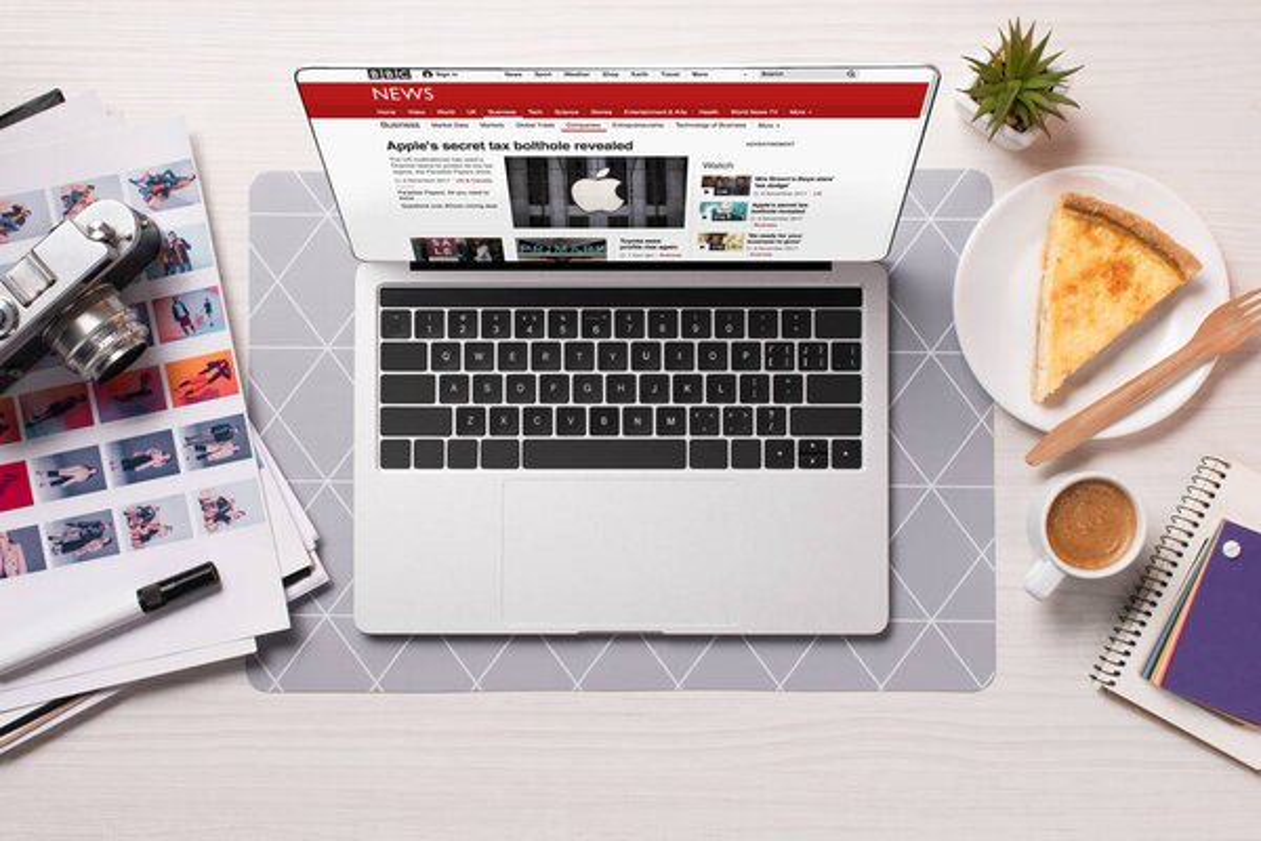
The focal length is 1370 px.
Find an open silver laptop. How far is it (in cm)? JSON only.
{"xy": [618, 343], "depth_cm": 78.0}
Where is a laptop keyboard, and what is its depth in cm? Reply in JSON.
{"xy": [618, 379], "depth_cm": 77.7}
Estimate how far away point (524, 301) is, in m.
0.779
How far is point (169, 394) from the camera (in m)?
0.789
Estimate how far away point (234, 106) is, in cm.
80.4
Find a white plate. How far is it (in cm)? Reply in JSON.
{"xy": [1016, 299], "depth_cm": 78.9}
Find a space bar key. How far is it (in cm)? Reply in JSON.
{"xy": [604, 455], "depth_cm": 77.6}
